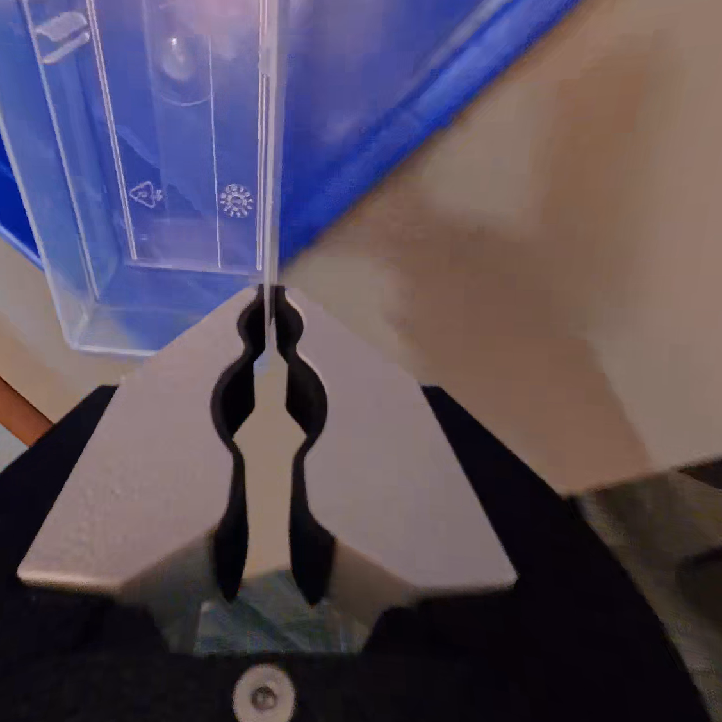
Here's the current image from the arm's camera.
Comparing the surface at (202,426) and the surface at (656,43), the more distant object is the surface at (656,43).
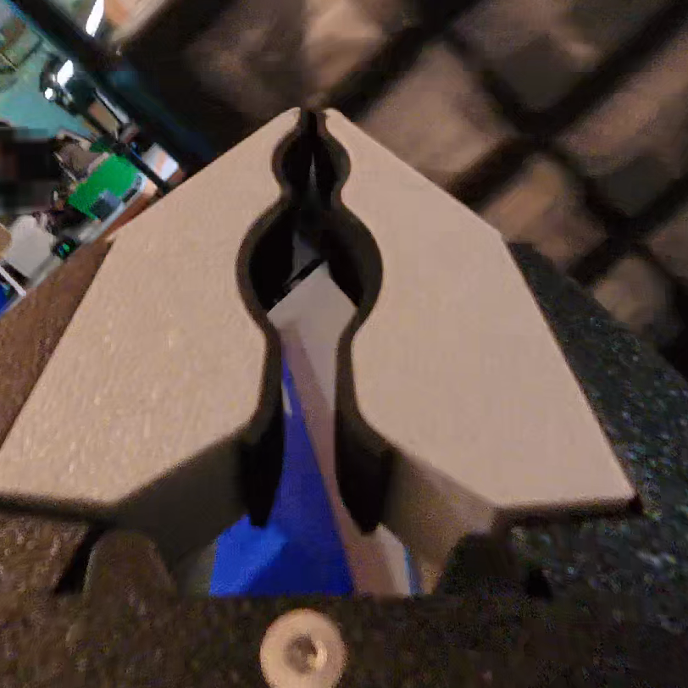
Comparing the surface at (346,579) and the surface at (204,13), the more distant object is the surface at (346,579).
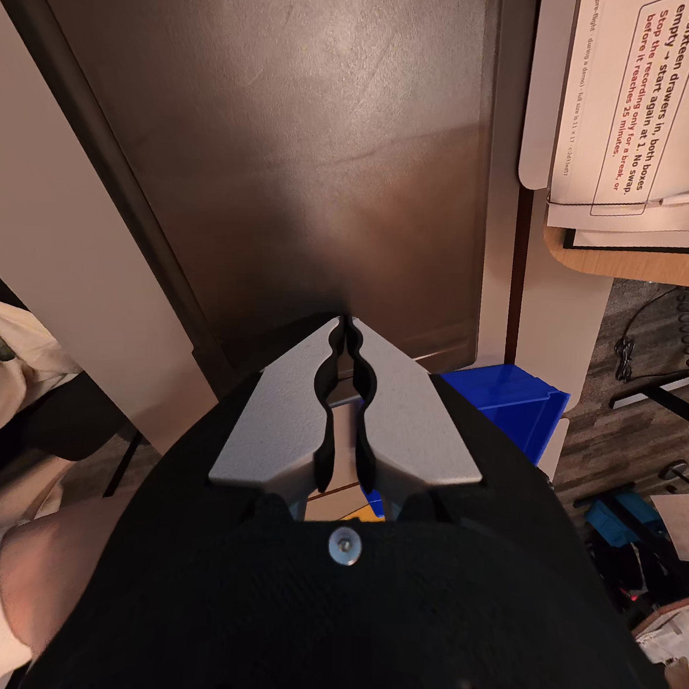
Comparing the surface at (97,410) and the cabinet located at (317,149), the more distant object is the surface at (97,410).
